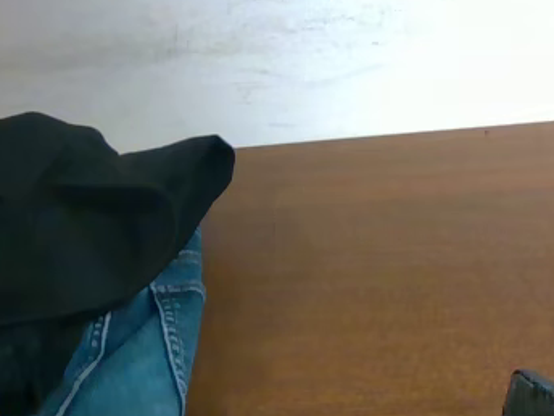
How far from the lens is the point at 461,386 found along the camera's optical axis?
0.30 metres

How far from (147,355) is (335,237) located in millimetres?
201

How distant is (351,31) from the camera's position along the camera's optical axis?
56.1 cm

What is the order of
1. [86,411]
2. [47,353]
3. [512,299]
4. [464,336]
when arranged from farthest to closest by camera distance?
1. [512,299]
2. [464,336]
3. [86,411]
4. [47,353]

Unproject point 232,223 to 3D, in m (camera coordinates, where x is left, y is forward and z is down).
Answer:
(0.041, 0.477, 0.014)

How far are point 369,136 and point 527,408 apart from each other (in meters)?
0.55

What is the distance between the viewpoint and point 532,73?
1.897ft

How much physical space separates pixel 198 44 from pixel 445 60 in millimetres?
268

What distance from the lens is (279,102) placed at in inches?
23.76

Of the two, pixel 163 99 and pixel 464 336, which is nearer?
pixel 464 336

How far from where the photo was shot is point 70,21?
22.09 inches

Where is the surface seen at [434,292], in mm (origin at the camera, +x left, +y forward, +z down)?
(-109, 370, 59)

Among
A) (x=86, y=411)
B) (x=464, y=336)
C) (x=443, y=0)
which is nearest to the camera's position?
(x=86, y=411)

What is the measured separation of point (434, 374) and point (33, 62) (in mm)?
532

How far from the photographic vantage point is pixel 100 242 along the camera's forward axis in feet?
0.82

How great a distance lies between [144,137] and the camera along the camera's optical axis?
2.067ft

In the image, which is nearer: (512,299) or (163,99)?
(512,299)

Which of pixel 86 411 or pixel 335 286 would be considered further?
pixel 335 286

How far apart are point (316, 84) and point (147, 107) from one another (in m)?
0.20

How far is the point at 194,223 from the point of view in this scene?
15.26 inches

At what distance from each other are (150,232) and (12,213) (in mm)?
69

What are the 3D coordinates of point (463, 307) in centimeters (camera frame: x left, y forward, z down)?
(-12.4, 35.5, 6.6)

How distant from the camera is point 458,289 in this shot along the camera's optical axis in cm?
37.1
